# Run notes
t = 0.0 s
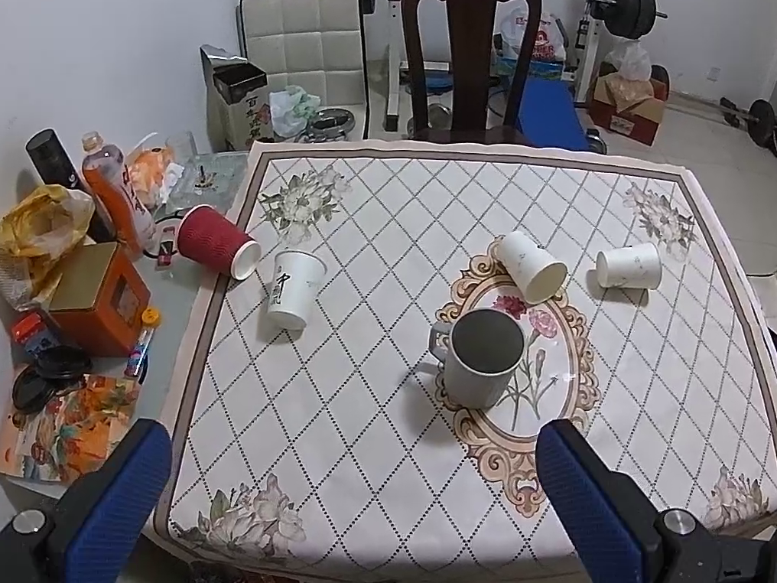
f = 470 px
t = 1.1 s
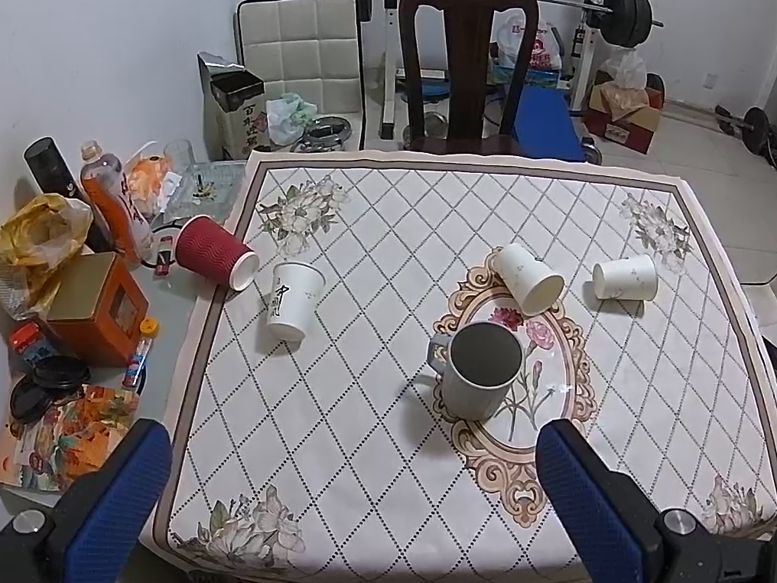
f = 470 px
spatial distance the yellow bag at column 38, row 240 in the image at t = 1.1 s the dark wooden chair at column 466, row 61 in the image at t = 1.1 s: 122.4 centimeters
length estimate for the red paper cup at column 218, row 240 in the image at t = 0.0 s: 12.6 centimeters
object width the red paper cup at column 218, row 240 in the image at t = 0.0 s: 7.7 centimeters
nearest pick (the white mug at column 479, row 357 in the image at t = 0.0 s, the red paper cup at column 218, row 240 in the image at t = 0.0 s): The white mug
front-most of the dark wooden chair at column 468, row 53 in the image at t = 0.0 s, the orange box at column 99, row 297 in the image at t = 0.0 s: The orange box
